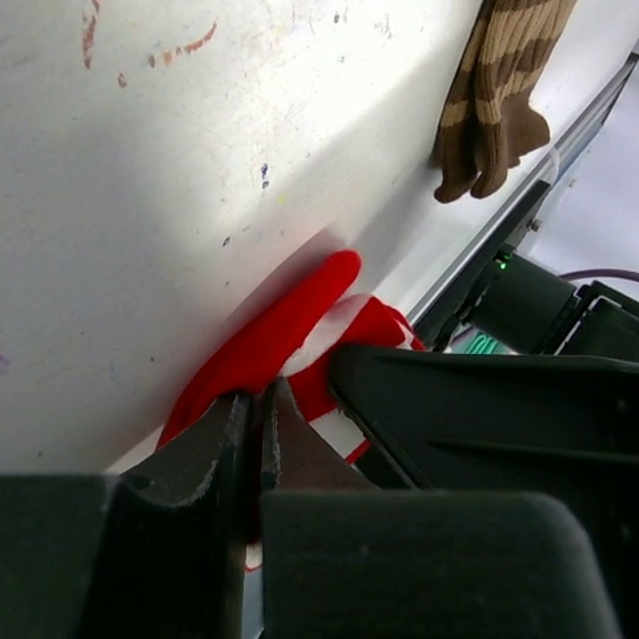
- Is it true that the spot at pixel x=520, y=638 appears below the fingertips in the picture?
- Yes.
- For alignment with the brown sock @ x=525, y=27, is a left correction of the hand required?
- No.
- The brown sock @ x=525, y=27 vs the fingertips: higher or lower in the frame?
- Higher.
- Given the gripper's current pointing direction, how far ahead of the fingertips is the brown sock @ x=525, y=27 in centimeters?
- 9.0 cm.
